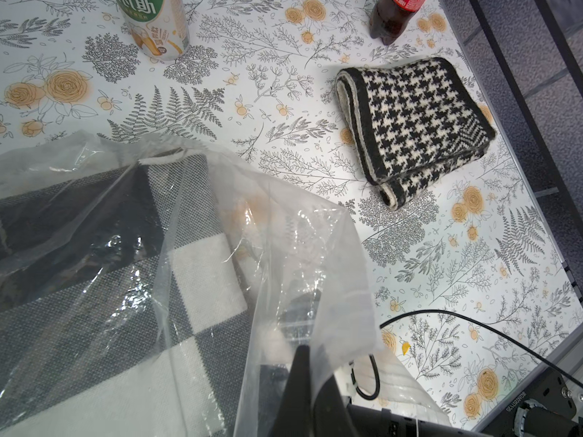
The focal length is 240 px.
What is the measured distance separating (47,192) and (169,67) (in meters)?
0.192

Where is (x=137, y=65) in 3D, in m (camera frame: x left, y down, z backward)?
(0.191, -0.179, -0.318)

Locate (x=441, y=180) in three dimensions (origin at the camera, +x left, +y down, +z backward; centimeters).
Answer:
(-25.2, -6.0, -39.5)

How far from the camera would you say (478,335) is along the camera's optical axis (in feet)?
1.166

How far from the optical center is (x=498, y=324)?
36.7cm

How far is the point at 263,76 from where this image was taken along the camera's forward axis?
356mm

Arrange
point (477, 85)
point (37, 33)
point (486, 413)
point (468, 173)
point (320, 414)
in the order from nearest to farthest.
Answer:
1. point (320, 414)
2. point (37, 33)
3. point (486, 413)
4. point (468, 173)
5. point (477, 85)

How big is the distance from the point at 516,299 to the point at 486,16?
536 millimetres

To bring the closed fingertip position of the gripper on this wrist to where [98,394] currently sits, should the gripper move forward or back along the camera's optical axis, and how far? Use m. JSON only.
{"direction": "forward", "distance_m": 0.106}

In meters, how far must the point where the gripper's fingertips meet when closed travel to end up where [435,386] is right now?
0.344

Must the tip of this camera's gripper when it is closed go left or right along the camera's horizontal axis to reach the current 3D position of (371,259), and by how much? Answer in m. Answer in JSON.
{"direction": "right", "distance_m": 0.108}

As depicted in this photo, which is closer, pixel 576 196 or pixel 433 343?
pixel 433 343

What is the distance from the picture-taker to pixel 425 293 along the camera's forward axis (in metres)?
0.349

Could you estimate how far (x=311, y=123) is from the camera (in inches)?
14.13

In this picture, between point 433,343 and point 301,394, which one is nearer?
point 301,394

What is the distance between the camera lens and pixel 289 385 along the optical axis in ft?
0.239

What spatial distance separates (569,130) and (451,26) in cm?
29.0

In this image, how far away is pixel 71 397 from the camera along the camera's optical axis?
197 mm

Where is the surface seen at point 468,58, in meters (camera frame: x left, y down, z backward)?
(-0.367, -0.311, -0.482)

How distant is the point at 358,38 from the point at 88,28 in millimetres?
382

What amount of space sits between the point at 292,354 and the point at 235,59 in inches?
14.15

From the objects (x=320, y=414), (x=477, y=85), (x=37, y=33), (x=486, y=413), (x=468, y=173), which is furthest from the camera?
(x=477, y=85)

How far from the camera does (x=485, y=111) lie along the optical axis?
45.1cm

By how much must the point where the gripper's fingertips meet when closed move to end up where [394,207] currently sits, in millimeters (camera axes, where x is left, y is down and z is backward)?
(-143, -65, -249)

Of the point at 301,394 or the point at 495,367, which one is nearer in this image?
the point at 301,394

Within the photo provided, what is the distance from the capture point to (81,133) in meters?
0.289

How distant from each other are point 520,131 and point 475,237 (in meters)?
0.284
